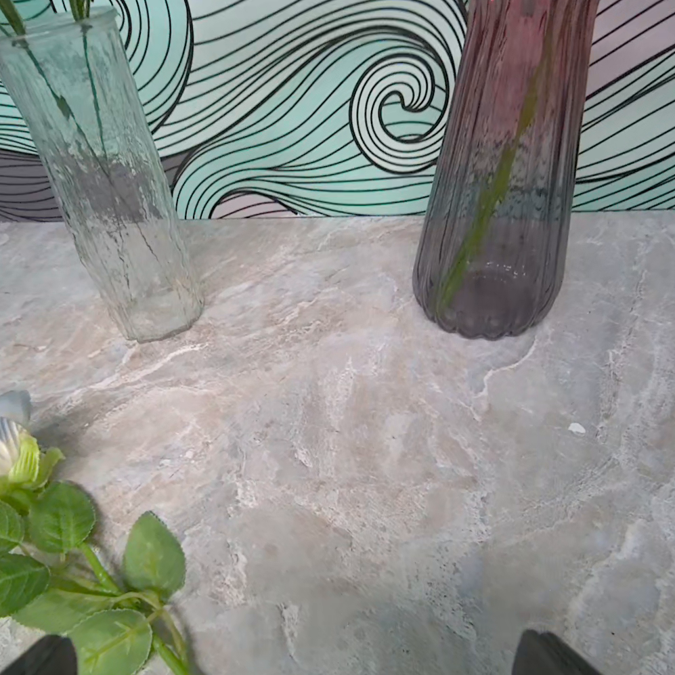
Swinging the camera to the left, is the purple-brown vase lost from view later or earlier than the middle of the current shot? Earlier
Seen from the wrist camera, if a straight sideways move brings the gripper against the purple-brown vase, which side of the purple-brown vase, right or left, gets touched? Left
